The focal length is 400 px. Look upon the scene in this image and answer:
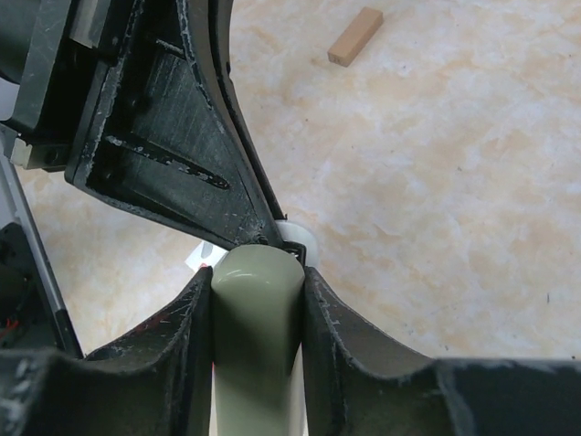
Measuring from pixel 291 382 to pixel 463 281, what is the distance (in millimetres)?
244

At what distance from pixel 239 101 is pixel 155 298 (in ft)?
0.811

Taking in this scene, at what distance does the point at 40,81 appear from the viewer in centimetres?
12.5

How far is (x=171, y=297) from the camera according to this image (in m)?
0.389

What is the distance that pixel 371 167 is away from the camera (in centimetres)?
39.3

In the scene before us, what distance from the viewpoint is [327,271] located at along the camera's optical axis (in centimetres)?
35.9

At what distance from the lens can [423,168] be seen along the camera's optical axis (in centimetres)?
37.8

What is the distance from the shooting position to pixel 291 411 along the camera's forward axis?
13.2 centimetres

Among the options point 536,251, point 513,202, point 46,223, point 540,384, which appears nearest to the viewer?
point 540,384

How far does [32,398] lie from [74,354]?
1.390 feet

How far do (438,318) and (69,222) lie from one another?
16.50 inches

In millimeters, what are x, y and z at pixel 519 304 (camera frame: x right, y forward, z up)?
(177, 311, -67)

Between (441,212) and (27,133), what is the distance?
0.319 m

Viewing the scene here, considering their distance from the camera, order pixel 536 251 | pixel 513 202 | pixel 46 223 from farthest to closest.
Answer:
pixel 46 223 → pixel 513 202 → pixel 536 251

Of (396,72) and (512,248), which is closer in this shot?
(512,248)

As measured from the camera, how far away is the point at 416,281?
337mm

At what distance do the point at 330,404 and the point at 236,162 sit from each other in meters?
0.092

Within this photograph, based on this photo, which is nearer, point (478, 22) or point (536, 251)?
point (536, 251)

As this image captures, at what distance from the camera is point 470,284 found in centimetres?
32.5

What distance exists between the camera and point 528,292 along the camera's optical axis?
31.3 centimetres

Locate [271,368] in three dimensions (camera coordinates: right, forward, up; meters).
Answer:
(-0.006, 0.123, -0.047)

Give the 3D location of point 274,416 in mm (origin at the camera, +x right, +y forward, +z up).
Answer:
(-5, 129, -65)

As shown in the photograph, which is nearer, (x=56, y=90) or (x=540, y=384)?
(x=540, y=384)
